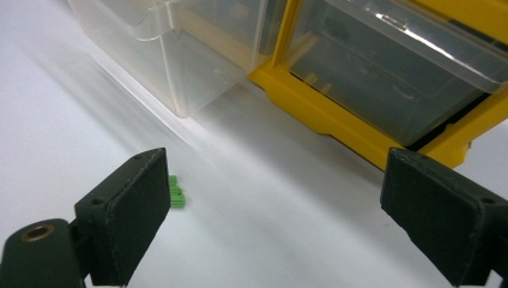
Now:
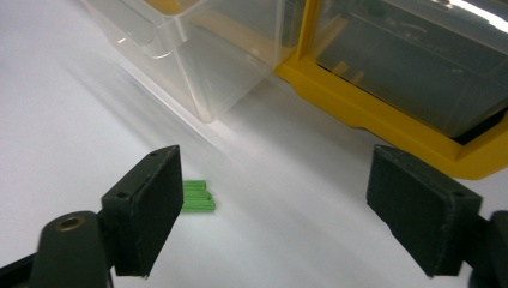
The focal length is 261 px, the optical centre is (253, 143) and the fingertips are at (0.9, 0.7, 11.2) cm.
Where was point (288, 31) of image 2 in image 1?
[265, 41]
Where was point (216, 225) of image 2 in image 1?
[185, 221]
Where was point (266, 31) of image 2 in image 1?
[244, 39]
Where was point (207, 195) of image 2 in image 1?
[178, 190]
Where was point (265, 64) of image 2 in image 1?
[241, 69]
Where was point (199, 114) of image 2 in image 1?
[175, 108]
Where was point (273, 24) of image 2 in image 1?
[253, 32]
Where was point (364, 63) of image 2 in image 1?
[332, 76]
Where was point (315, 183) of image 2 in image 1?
[285, 184]
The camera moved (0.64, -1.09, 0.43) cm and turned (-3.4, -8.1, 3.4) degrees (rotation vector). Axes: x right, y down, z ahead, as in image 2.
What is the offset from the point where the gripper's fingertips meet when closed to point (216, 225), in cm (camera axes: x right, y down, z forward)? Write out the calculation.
Same point in image 1: (185, 221)
Lens distortion: small
With the camera's turn undone = (185, 221) rotated by (3.4, 8.1, -3.4) degrees = (228, 205)
Disparity in y = 205 − 225 = -20 px
Pixels from centre = 205 − 143 = 62 px
Depth = (focal length × move down − pixels from centre × move ahead) / disparity = (261 × (-1.09) − 62 × 0.43) / (-20) = (-284.49 − 26.66) / (-20) = -311.15 / (-20) = 15.6 cm
Right of the camera = (x − centre x) × depth / focal length = (216 − 253) × 15.6 / 261 = -2.2 cm
Down from the camera = (y − centre y) × depth / focal length = (225 − 143) × 15.6 / 261 = 4.9 cm
From the fingertips = (right, down, depth) − fingertips = (-2.2, 4.9, 15.6) − (0.9, 0.7, 11.2) = (-3.1, 4.2, 4.4) cm
If I closed now, would that point be between the fingertips? no
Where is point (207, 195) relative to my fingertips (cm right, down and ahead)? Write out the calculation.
Same point in image 1: (178, 190)
Lens distortion: small
With the camera's turn undone = (178, 190) rotated by (3.4, 8.1, -3.4) degrees = (219, 176)
Disparity in y = 176 − 195 = -19 px
Pixels from centre = 176 − 143 = 33 px
Depth = (focal length × move down − pixels from centre × move ahead) / disparity = (261 × (-1.09) − 33 × 0.43) / (-19) = (-284.49 − 14.19) / (-19) = -298.68 / (-19) = 15.7 cm
Right of the camera = (x − centre x) × depth / focal length = (207 − 253) × 15.7 / 261 = -2.8 cm
Down from the camera = (y − centre y) × depth / focal length = (195 − 143) × 15.7 / 261 = 3.1 cm
From the fingertips = (right, down, depth) − fingertips = (-2.8, 3.1, 15.7) − (0.9, 0.7, 11.2) = (-3.7, 2.4, 4.5) cm
If I closed now, would that point be between the fingertips? no
